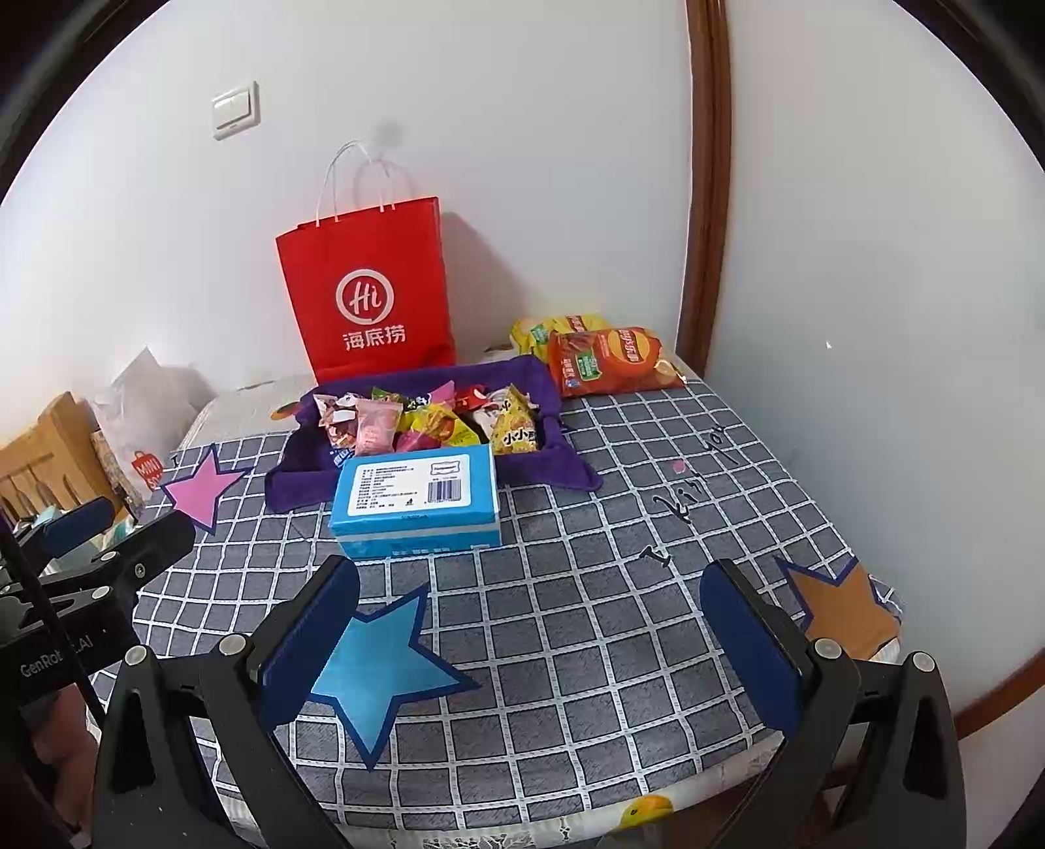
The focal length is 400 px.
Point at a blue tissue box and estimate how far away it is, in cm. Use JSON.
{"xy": [415, 502], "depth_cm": 34.4}
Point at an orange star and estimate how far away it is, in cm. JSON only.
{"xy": [843, 608], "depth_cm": 27.9}
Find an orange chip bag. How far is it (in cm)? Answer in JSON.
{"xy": [618, 358], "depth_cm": 55.9}
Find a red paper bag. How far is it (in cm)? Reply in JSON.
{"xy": [364, 275], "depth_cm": 48.3}
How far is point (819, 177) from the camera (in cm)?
35.7
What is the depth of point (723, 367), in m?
0.724
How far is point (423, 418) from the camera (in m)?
0.449
